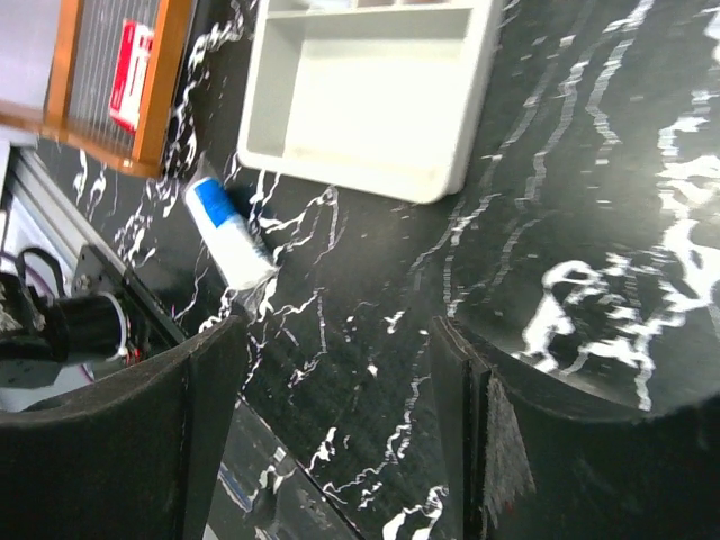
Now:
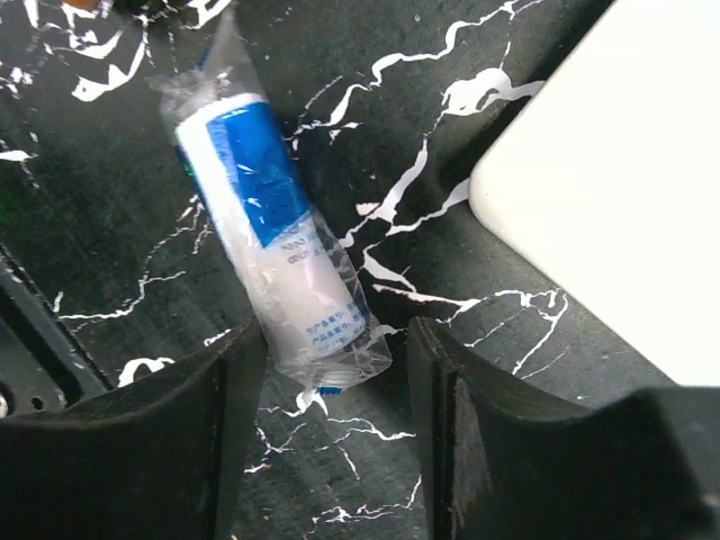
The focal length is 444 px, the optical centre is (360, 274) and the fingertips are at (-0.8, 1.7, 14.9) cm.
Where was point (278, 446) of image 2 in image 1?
[261, 343]
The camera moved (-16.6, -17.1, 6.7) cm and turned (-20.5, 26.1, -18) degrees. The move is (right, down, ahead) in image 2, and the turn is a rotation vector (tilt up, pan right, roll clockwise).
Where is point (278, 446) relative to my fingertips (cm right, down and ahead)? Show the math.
Match in image 1: (261, 343)
Lens distortion: small
Corrected for the turn = (261, 343) rotated by (20.5, -26.1, 18) degrees = (6, 96)
Parallax in y = 96 - 446 = -350 px
Pixels from centre = 96 - 274 = -178 px
Depth = (focal length * move down - pixels from centre * move ahead) / parallax = (444 * (-17.1) - (-178) * 6.7) / (-350) = (-7592.4 - (-1192.6)) / (-350) = -6399.8 / (-350) = 18.3 cm
Right of the camera = (x - centre x) * depth / focal length = (278 - 360) * 18.3 / 444 = -3.4 cm
Down from the camera = (y - centre y) * depth / focal length = (446 - 274) * 18.3 / 444 = 7.1 cm
From the fingertips = (right, down, depth) - fingertips = (-3.4, 7.1, 18.3) - (-0.8, 1.7, 14.9) = (-2.6, 5.4, 3.4) cm
Between the fingers? no
